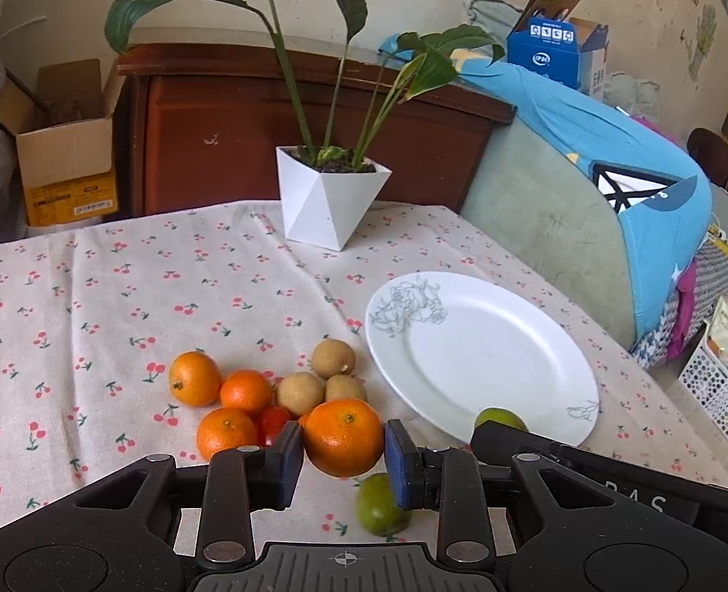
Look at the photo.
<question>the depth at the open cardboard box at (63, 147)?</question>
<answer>369 mm</answer>
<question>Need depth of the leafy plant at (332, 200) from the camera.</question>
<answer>366 mm</answer>
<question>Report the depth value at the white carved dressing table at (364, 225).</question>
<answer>Not in this picture</answer>
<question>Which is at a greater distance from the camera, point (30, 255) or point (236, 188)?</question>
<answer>Point (236, 188)</answer>
